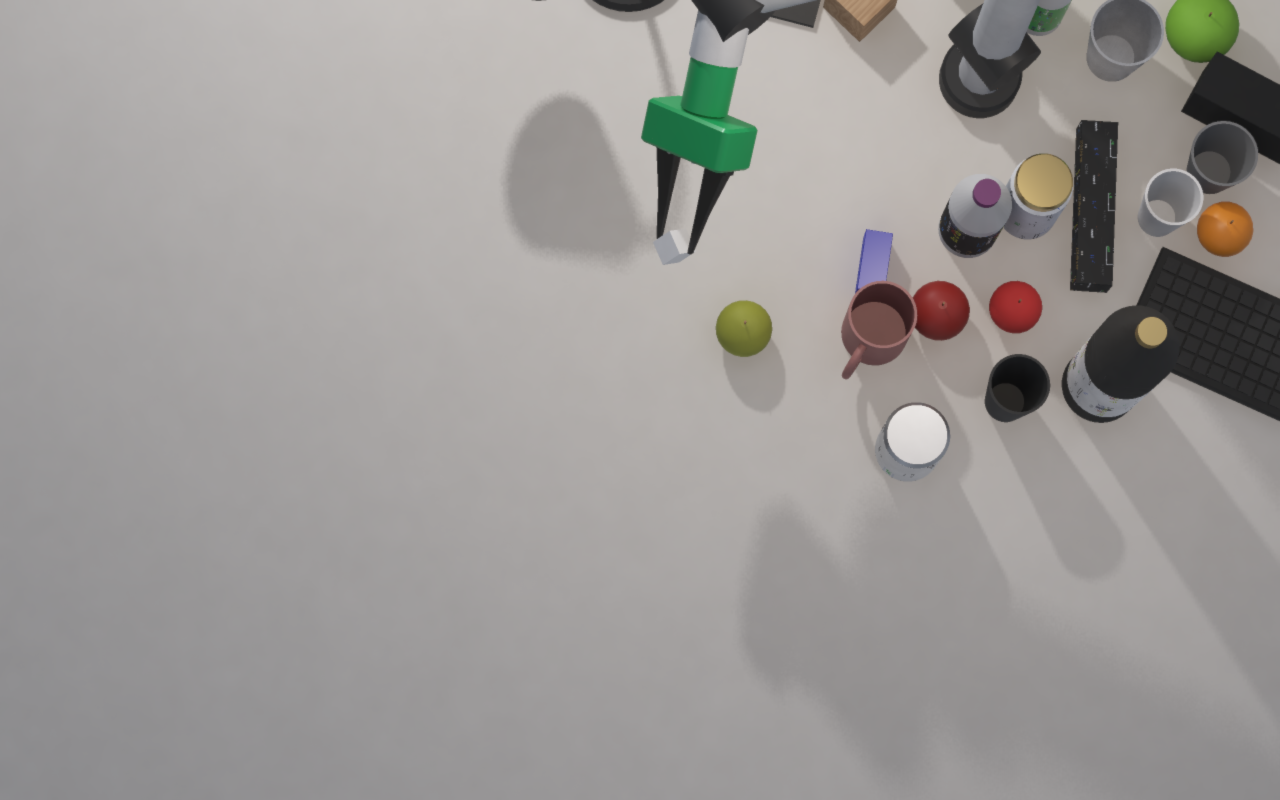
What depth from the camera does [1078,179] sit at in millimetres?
3005

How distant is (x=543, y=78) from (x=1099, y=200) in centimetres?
66.0

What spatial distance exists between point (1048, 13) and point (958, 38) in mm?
142

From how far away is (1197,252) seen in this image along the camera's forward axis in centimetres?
302.4

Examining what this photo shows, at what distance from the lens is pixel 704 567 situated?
296.0 centimetres

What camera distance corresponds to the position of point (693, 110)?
269.3 cm

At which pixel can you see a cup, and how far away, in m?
[1123,38], 3.064 m

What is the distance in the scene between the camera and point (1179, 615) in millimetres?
2951

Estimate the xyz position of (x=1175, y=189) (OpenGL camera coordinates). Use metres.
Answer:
(0.613, 0.241, -2.988)

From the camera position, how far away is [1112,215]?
2992mm

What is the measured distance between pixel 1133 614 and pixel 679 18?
86.8 cm

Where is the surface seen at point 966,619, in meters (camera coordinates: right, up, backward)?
(0.369, -0.248, -2.950)

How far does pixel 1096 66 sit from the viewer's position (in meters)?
3.02

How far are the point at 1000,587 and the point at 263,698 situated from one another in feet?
2.76

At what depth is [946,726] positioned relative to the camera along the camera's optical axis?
2.93 meters
